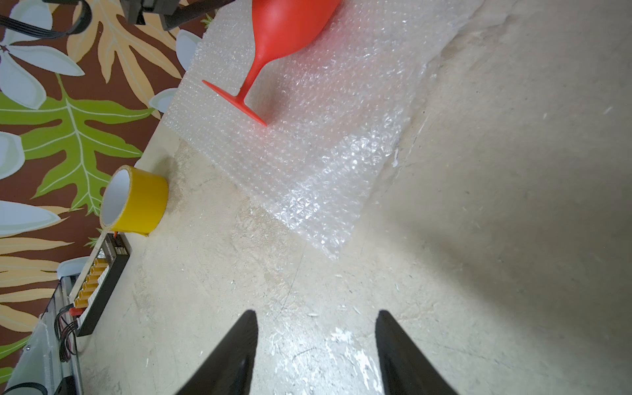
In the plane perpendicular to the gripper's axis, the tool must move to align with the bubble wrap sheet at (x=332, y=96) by 0.017 m right and 0.072 m up.
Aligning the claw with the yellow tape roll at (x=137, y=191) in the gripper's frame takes 0.248 m left and 0.043 m down.
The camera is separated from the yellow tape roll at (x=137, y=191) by 0.306 m.
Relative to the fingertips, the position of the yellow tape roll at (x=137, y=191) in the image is higher.
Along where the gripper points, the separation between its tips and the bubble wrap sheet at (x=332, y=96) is 0.187 m.
